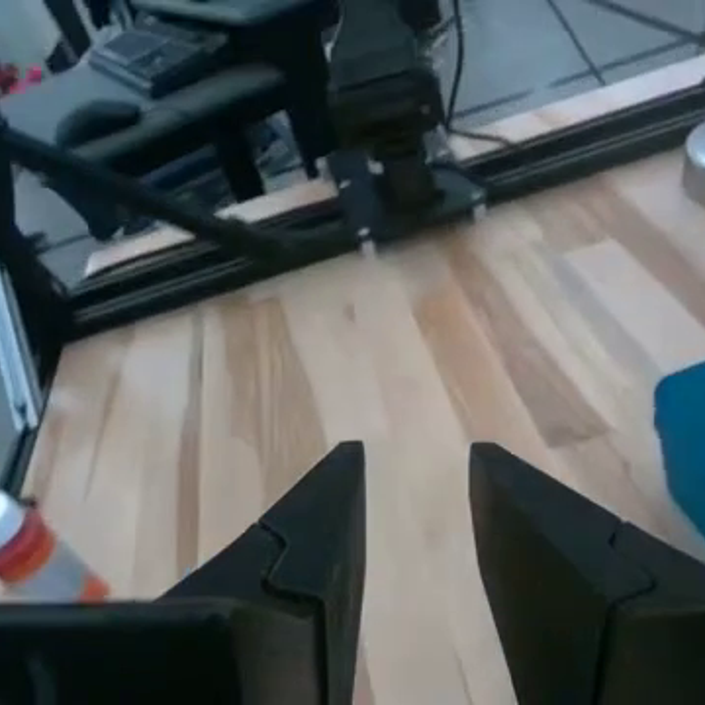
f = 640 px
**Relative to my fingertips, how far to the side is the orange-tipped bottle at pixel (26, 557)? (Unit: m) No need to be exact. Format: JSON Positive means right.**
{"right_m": -0.18}

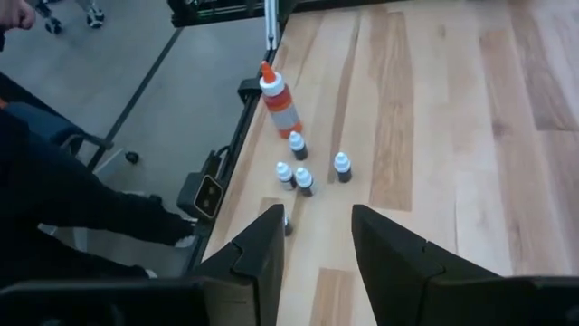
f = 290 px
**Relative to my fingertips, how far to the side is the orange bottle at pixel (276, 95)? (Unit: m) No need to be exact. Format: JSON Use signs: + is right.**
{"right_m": -0.03}

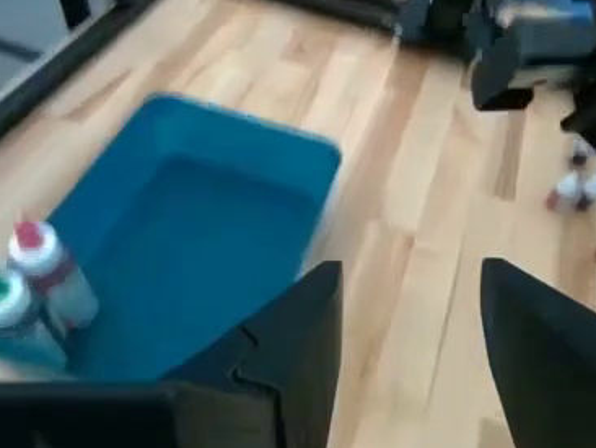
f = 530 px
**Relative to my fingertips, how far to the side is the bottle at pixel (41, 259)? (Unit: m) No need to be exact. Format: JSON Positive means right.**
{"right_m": -0.22}

